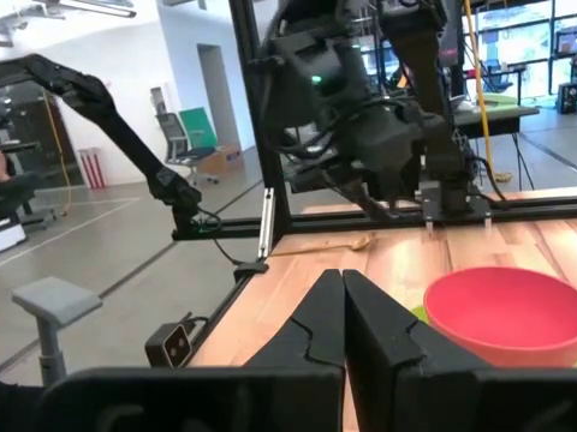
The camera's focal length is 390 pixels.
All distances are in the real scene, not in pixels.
how far between point column 195, row 31 and point column 290, row 293
Answer in a sentence. It comes to 5.61 meters.
Which of point column 273, row 232 and point column 113, row 168 is at the greater distance from the camera? Answer in a sentence. Point column 113, row 168 is deeper.
What is the depth separation between point column 212, row 228 and point column 94, row 69, the farther of the two? Tell me briefly. 4.22 meters, approximately.
